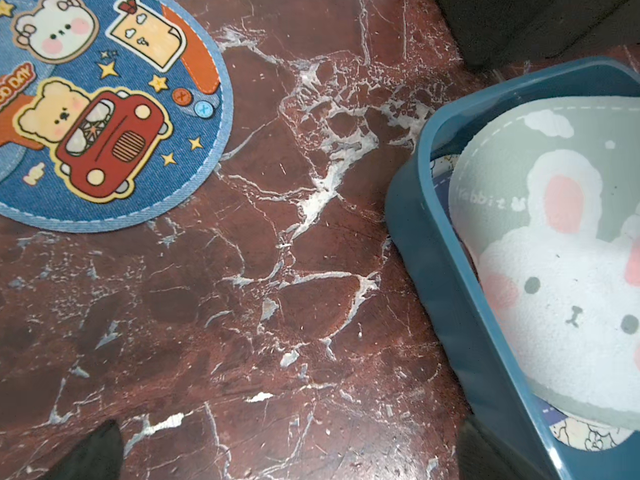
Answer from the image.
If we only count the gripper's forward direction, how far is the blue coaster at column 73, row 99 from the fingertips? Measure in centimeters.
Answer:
16.9 cm.
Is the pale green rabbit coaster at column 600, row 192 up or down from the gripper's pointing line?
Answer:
Up.
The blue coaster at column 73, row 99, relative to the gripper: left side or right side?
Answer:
Left.
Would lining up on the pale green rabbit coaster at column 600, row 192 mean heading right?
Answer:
Yes.
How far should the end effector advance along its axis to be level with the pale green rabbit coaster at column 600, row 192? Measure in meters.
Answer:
0.123 m.
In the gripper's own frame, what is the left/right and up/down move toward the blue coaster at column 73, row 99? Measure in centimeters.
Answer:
13.7 cm left, then 6.5 cm up.
